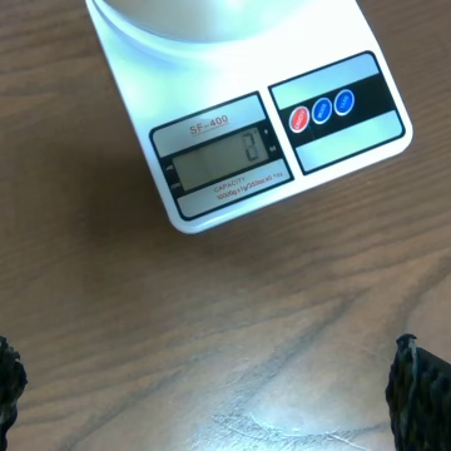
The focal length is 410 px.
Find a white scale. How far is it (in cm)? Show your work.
Pixel: (268, 112)
Opposite edges: (132, 120), (368, 29)
Size in the image = √((368 − 132)² + (120 − 29)²) = 253 px
True size ≈ 14.9 cm
Depth = focal length × true size ÷ size in the image = 410 × 14.9 ÷ 253 = 24.1 cm
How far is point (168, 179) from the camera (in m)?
0.23
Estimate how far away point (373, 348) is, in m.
0.23
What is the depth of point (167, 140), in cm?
22.7
